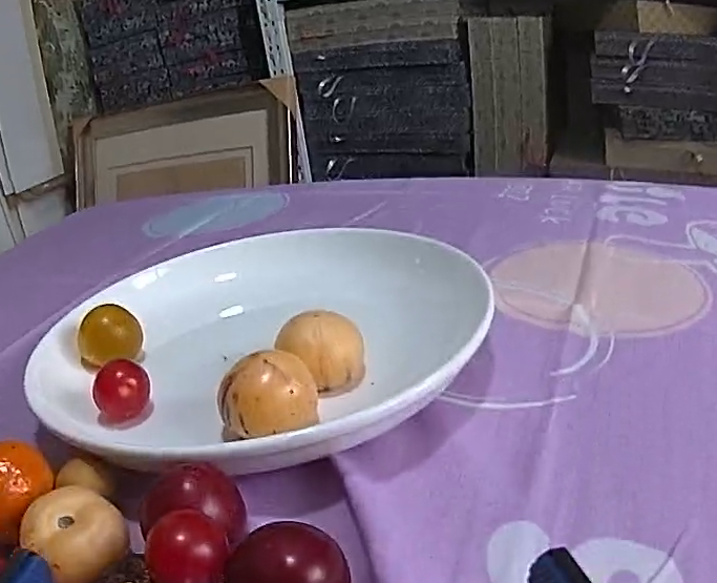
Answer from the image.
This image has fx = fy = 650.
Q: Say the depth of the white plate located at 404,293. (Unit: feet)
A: 1.3 ft
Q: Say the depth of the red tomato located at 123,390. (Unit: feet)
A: 1.0 ft
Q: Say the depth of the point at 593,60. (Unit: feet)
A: 3.9 ft
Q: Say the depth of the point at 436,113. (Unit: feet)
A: 4.5 ft
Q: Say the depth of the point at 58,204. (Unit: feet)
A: 5.4 ft
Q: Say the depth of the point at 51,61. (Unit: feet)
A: 5.1 ft
